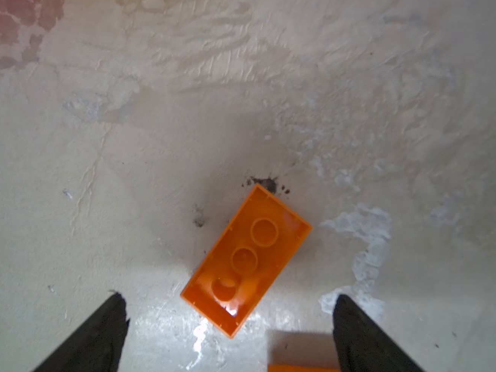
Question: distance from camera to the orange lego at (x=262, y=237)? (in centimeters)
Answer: 12.5 cm

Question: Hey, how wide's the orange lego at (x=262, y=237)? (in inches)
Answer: 1.3 in

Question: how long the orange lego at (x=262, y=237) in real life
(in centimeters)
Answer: 6.5 cm

